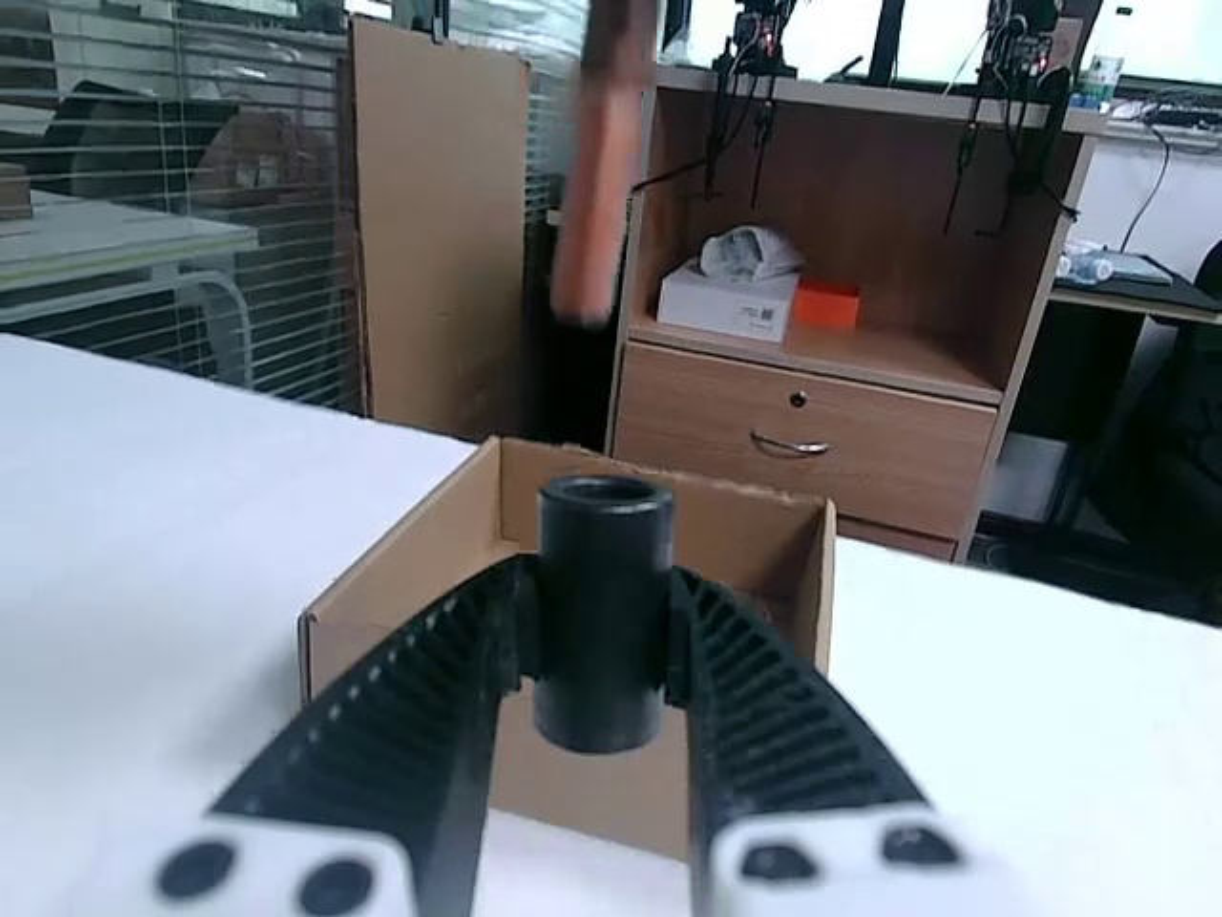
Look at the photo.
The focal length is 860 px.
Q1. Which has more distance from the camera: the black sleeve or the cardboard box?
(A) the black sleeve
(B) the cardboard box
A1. B

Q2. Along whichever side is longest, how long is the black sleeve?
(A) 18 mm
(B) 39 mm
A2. B

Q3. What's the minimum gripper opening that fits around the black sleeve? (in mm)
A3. 18 mm

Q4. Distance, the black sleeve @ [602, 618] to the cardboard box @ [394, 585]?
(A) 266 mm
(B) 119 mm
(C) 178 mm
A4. C

